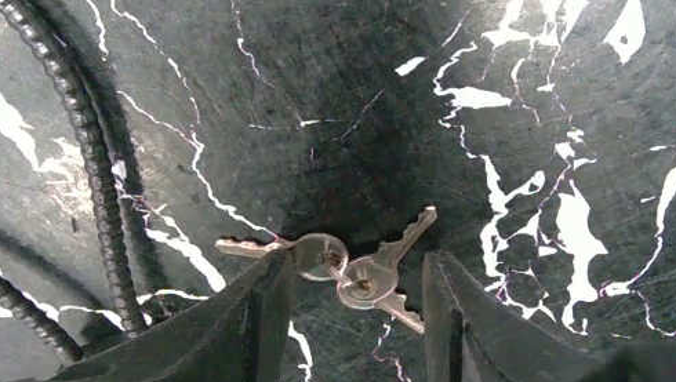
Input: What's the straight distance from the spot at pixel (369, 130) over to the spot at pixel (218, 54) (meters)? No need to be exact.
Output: Approximately 0.04 meters.
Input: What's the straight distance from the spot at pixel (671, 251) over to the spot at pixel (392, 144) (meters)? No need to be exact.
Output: Approximately 0.08 meters.
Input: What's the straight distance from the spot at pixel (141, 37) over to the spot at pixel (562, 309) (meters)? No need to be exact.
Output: Approximately 0.13 meters.
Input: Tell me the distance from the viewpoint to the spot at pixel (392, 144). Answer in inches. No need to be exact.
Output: Around 5 inches.
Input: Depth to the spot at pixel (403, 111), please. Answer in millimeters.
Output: Estimated at 130 millimeters.
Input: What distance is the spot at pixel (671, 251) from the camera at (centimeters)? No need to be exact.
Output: Estimated at 15 centimeters.
